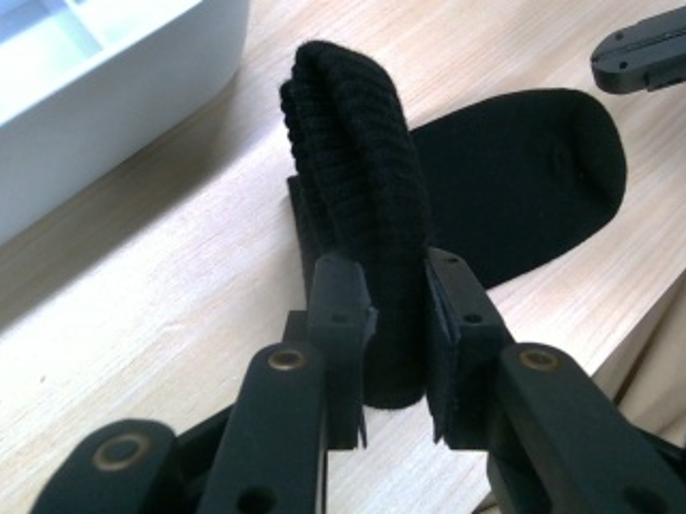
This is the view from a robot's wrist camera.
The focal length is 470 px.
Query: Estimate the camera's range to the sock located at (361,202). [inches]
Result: 4.0 in
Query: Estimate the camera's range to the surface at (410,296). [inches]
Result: 3.8 in
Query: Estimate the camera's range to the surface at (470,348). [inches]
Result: 3.0 in
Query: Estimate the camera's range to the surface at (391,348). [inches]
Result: 3.8 in
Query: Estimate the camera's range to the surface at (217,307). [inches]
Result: 7.4 in
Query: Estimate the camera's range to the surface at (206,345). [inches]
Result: 7.4 in
